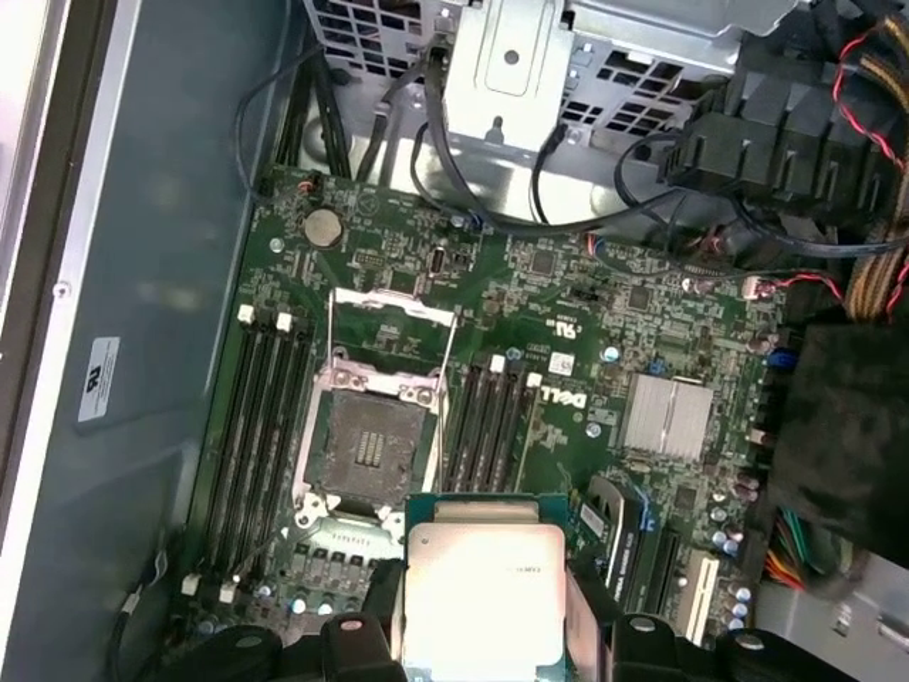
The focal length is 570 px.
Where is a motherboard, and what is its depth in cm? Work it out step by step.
Pixel: (412, 351)
Opposite edges: (214, 402), (747, 476)
Size in the image = √((747 − 214)² + (476 − 402)²) = 538 px
Actual size ≈ 30.5 cm
Distance = focal length × actual size ÷ size in the image = 570 × 30.5 ÷ 538 = 32.3 cm
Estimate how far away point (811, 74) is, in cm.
23.8
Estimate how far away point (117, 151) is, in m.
0.165
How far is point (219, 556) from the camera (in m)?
0.310
